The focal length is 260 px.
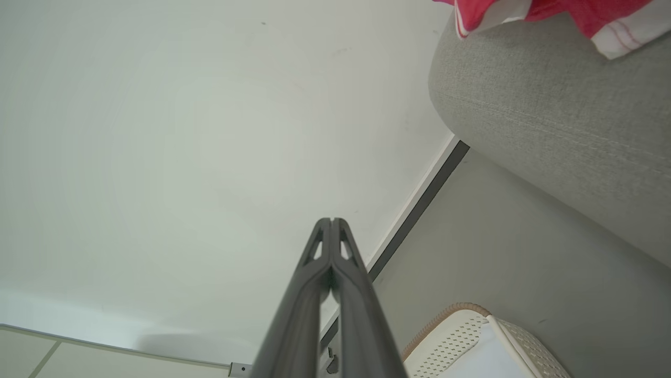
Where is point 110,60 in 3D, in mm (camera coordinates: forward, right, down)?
(504, -462, -308)

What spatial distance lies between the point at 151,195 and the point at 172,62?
34.0cm

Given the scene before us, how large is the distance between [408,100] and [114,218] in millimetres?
839

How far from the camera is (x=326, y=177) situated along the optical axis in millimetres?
697

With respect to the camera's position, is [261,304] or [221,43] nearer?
[221,43]

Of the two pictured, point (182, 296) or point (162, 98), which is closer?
point (162, 98)

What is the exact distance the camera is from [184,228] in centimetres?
73.1

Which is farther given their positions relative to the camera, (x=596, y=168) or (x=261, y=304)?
(x=261, y=304)

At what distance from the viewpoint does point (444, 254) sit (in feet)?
2.19

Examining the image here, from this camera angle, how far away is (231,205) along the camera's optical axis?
70.9 cm

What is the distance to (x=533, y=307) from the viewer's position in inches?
17.26

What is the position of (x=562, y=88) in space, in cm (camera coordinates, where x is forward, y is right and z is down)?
(17.1, 16.0, -8.5)

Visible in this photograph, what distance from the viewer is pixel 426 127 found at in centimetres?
65.5

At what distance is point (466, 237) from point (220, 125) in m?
0.65

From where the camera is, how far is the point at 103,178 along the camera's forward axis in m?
0.63

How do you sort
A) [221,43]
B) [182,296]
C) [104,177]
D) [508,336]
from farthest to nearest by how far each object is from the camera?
1. [182,296]
2. [104,177]
3. [221,43]
4. [508,336]

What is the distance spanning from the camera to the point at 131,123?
574 mm

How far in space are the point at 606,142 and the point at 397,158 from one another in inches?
21.73

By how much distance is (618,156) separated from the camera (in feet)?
0.47

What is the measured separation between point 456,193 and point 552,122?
541 millimetres

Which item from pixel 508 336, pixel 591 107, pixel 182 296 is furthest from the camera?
pixel 182 296

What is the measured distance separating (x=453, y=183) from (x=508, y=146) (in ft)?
1.62

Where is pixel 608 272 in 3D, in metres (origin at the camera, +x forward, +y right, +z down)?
(0.357, 0.408, 0.093)
